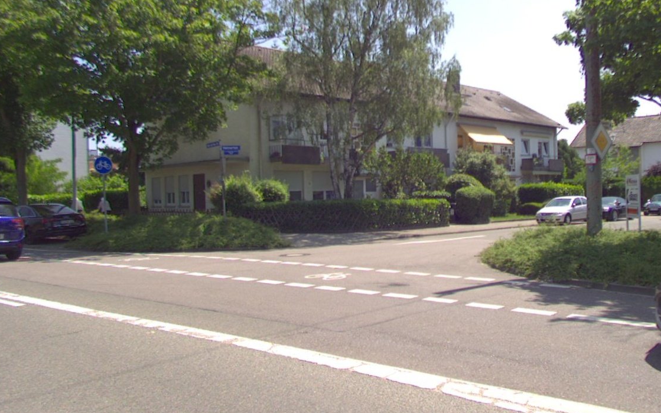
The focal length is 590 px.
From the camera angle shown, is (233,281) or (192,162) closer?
(233,281)

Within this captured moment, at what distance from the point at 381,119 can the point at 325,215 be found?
4360 millimetres

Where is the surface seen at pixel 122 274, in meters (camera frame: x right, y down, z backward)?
(-4.23, 1.35, -12.66)

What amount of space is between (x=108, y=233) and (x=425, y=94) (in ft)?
41.8

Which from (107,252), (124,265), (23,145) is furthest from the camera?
(23,145)

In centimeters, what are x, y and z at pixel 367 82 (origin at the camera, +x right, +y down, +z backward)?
(153, -494, -2403)

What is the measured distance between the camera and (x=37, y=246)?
15.1 meters

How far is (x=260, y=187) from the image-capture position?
90.3 ft

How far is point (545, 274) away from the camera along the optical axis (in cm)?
1053

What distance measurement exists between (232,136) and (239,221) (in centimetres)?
666

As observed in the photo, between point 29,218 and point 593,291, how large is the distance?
13.0 meters

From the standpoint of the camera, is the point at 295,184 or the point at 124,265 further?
the point at 295,184

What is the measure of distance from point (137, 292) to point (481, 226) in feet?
72.7

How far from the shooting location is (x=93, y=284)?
36.3 ft

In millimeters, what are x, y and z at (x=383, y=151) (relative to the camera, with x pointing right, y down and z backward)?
(2618, -2637, -28659)

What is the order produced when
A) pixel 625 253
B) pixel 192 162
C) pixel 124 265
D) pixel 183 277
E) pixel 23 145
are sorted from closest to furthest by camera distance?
pixel 625 253, pixel 183 277, pixel 124 265, pixel 23 145, pixel 192 162

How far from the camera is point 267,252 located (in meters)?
18.6

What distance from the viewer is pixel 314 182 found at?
31.6 meters

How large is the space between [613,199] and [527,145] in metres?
7.81

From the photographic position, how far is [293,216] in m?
23.9

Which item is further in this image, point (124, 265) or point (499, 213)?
point (499, 213)

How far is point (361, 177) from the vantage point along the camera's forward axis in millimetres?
32750

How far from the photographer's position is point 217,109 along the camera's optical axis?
25124 millimetres
